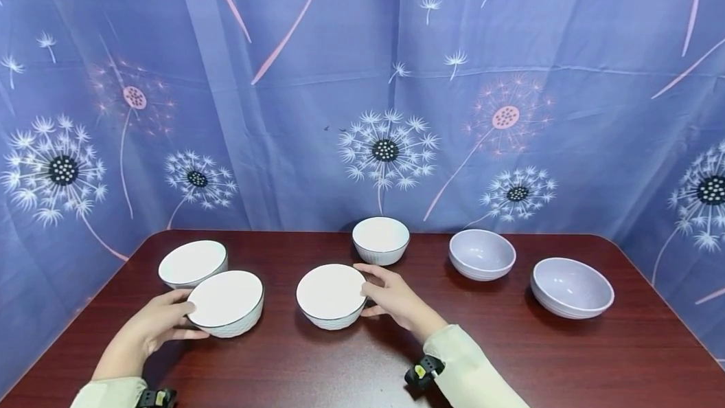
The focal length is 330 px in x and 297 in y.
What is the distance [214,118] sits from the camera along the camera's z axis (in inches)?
21.85

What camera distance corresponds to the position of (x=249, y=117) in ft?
1.81

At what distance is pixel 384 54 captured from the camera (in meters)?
0.48

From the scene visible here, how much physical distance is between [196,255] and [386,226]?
1.136 feet

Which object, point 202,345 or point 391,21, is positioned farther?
point 202,345

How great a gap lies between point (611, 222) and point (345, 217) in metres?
0.55

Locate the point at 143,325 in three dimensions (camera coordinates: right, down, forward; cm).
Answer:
(-26.4, 16.2, 39.7)

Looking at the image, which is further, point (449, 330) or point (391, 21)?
point (391, 21)

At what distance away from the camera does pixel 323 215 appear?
2.267 feet

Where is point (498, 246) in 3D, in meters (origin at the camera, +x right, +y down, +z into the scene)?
(0.249, 0.086, 0.598)

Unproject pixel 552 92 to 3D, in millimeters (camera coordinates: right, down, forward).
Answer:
(292, -190, 499)

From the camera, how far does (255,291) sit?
51.3cm

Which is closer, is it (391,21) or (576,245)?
(391,21)

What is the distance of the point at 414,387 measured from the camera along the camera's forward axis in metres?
0.43

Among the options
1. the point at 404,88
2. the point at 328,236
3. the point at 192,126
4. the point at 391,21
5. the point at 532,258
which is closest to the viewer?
the point at 391,21

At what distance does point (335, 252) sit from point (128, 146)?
44.6 cm

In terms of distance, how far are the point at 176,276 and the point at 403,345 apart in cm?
39.1

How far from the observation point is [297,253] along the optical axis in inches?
27.57

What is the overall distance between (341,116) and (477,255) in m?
0.37

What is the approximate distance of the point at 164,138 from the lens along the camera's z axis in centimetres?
59.3

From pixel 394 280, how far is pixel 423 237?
24.2 centimetres

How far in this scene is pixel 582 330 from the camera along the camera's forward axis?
1.686 ft

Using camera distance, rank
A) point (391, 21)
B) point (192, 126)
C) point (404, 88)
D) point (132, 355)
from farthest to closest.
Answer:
1. point (192, 126)
2. point (404, 88)
3. point (391, 21)
4. point (132, 355)
